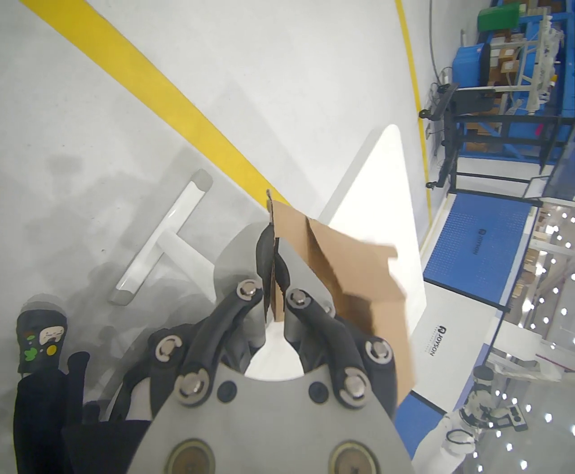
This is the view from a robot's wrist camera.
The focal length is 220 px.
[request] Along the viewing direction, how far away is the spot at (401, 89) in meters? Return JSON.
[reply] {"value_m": 1.45}
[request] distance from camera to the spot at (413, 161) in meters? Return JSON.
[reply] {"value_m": 1.96}
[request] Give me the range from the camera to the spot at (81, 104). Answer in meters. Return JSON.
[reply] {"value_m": 0.47}
